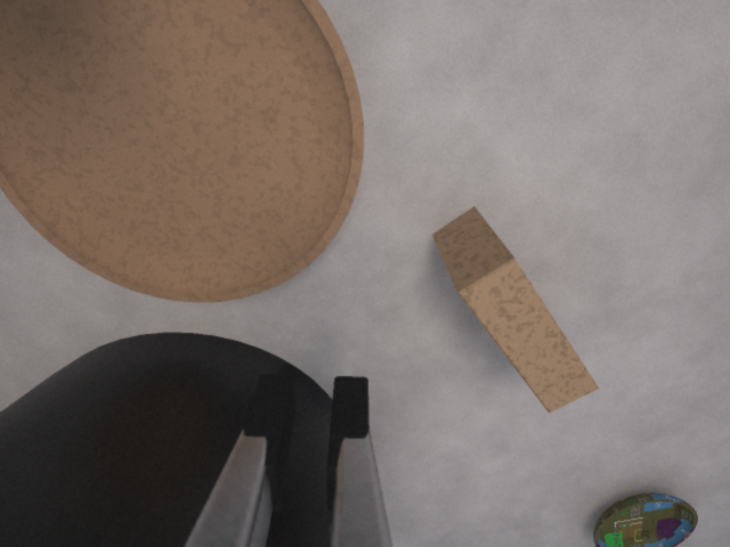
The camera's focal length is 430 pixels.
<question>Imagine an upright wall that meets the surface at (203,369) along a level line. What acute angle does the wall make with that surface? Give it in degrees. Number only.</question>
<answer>11</answer>
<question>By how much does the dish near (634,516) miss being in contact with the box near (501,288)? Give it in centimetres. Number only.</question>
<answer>16.8</answer>
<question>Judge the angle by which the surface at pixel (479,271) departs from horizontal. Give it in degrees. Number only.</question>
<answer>89</answer>
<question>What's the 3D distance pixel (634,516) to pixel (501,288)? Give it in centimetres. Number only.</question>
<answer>27.5</answer>
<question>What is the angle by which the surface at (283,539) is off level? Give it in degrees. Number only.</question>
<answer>86</answer>
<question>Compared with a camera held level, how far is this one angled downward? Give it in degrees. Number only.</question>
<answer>62</answer>
